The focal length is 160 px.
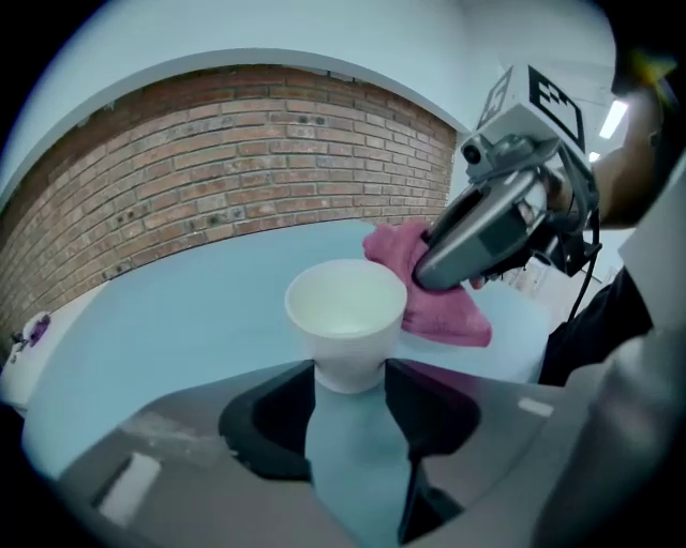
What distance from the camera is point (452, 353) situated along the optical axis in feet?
0.502

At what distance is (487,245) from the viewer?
76mm

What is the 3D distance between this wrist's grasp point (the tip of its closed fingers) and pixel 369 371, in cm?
1.6

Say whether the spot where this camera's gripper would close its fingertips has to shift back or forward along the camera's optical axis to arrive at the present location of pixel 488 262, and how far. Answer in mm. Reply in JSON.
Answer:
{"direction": "back", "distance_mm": 30}

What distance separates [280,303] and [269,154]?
1.911 feet

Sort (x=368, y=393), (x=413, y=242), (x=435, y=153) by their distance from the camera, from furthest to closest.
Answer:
(x=435, y=153)
(x=368, y=393)
(x=413, y=242)

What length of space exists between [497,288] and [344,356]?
1.140 ft

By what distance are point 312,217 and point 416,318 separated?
26.39 inches

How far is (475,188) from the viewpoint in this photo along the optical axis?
0.104 metres

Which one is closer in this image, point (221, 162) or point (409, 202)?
point (221, 162)

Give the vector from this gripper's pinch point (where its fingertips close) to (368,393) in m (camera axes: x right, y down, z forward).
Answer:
(0.011, 0.048, 0.016)

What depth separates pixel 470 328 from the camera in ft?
0.347

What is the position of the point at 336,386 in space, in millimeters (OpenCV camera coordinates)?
(-9, 88, 118)

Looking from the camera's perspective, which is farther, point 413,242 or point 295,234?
point 295,234

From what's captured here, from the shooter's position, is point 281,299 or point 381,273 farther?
point 281,299

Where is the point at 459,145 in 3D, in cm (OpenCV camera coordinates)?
(82.5, -98.5, 83.5)

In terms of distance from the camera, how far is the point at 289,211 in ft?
2.026

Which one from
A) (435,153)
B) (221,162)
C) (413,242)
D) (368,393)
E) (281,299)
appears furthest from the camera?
(435,153)

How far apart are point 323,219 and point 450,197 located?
3.410 ft

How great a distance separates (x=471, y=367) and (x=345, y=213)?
2.448 ft

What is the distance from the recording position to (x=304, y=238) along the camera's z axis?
0.500 metres

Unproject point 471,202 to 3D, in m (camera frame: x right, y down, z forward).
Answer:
(0.106, -0.065, 0.110)

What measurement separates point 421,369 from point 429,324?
0.048 meters

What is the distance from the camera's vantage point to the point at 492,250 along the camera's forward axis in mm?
76

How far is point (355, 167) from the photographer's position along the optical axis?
0.652 metres

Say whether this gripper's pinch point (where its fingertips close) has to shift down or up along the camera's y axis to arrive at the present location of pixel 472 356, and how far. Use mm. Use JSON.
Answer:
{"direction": "down", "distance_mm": 35}

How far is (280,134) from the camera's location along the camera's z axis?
0.454m
